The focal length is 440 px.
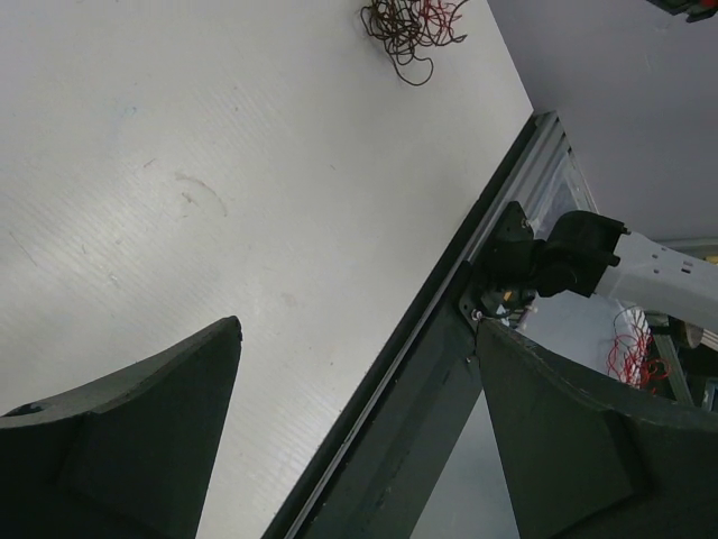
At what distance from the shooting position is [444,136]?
20.68 inches

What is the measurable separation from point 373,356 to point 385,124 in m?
0.24

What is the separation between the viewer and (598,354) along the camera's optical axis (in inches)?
31.91

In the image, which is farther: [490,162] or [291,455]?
[490,162]

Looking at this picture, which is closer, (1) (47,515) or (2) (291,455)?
(1) (47,515)

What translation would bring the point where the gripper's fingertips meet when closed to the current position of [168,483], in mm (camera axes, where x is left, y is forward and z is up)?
(41, -54, -28)

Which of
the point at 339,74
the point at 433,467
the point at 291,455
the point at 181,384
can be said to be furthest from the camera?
the point at 433,467

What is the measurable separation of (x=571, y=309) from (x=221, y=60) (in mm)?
651

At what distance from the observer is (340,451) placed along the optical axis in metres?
0.42

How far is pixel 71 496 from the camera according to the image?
0.07m

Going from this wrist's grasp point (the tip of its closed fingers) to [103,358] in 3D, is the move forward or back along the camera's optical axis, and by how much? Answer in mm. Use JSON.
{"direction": "forward", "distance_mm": 137}

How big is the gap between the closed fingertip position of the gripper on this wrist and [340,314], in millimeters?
270

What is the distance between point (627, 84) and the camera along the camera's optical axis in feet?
2.05

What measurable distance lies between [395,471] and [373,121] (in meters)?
0.36

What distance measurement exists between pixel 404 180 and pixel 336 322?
17.6 cm

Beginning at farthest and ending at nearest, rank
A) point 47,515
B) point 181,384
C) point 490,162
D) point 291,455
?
point 490,162 → point 291,455 → point 181,384 → point 47,515

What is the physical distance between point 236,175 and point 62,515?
311mm

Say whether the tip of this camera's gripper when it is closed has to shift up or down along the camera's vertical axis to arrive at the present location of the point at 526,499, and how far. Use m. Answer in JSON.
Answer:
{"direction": "down", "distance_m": 0.037}

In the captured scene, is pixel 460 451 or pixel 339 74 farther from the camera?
pixel 460 451

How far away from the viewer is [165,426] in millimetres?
94

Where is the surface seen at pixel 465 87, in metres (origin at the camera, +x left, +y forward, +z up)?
(-0.130, 0.554, 0.239)

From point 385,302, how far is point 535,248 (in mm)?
199

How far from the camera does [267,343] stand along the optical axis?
366mm

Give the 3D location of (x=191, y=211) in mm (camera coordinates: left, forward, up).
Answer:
(127, 325, 48)

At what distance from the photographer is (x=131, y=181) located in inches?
11.77

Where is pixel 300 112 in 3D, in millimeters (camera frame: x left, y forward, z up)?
(55, 390, 145)

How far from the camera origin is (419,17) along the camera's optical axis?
48.9 cm
